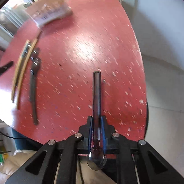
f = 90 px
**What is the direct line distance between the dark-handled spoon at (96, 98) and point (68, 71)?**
Somewhere around 0.088 m.

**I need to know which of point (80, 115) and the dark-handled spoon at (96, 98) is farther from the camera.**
Point (80, 115) is the more distant one.

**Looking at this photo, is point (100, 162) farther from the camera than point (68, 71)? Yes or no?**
No

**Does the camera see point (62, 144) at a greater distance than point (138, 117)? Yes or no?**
No

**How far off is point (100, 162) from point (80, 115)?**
The distance is about 0.085 m.

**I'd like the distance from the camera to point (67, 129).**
Roughly 0.143 m from the viewpoint.

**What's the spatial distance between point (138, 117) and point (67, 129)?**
About 0.125 m apart.

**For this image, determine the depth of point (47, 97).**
Around 0.163 m.

